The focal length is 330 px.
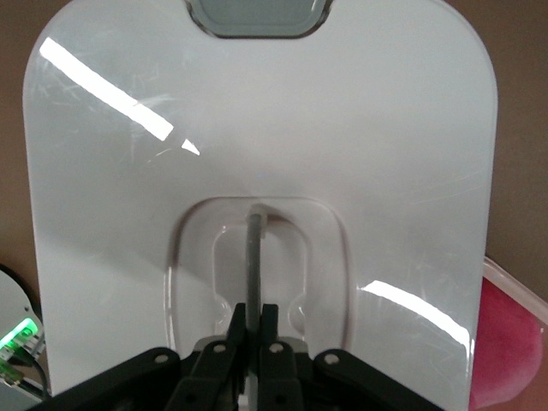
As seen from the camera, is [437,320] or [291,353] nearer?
[291,353]

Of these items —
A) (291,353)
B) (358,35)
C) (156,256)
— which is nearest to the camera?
(291,353)

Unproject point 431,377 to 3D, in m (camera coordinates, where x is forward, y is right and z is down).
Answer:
(0.172, 0.081, 0.088)

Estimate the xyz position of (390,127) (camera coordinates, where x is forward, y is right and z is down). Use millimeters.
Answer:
(154, 53, -38)

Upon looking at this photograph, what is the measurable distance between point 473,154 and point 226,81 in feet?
0.39

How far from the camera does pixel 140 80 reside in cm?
15.5

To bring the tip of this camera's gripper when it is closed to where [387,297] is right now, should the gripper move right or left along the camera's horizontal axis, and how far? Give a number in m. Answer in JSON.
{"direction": "right", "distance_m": 0.066}

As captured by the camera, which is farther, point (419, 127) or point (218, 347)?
point (419, 127)

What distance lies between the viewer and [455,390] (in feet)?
0.56

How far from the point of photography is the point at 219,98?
15.4cm

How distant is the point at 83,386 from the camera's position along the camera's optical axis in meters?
0.10

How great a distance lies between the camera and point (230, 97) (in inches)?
6.05

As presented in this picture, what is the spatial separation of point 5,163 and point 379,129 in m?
0.50

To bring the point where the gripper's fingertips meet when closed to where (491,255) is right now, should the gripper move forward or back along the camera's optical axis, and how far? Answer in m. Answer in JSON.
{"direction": "forward", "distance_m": 0.246}

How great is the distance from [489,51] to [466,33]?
227 mm

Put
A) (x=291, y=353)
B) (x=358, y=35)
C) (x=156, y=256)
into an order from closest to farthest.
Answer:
(x=291, y=353) → (x=358, y=35) → (x=156, y=256)

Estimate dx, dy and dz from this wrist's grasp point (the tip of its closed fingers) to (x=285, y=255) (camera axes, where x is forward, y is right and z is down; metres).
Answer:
(0.001, 0.015, -0.039)

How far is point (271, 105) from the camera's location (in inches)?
6.06

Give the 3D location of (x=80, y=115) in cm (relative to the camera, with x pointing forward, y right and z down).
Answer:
(16.0, -9.5, -4.6)

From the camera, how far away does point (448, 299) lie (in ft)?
0.54

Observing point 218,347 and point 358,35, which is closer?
point 218,347

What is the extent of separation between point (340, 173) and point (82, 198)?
0.13 meters

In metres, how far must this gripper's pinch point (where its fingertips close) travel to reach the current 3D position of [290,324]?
0.02

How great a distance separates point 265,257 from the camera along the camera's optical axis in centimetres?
16.6

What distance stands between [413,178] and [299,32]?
3.36 inches

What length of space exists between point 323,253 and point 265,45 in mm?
101

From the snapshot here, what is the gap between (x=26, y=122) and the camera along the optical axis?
16.1 cm
